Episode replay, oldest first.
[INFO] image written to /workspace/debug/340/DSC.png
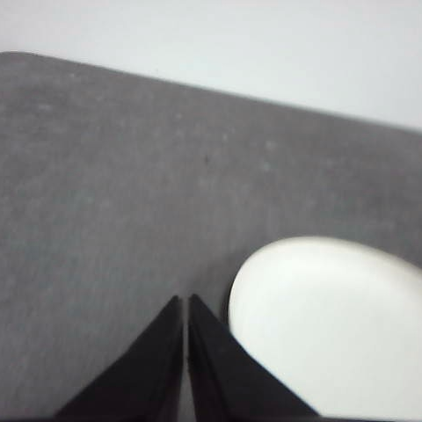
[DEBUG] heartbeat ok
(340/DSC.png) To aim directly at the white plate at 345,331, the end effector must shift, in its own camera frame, down.
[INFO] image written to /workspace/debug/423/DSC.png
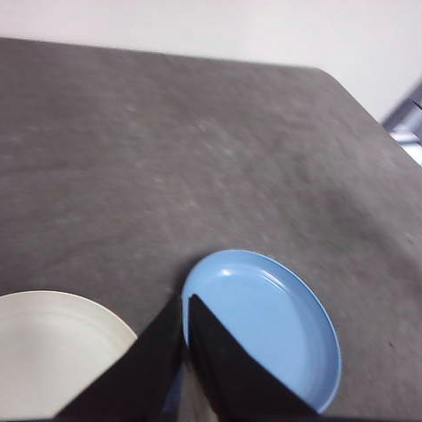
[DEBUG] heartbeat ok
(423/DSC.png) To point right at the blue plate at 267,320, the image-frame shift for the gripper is down.
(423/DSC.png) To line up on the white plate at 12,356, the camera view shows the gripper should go down.
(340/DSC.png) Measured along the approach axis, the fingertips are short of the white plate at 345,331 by 14.4 centimetres.
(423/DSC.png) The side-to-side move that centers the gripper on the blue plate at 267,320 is 9.6 centimetres right.
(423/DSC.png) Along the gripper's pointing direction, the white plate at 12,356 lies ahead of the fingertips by 17.9 centimetres.
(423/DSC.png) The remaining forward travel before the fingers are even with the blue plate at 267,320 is 29.6 centimetres.
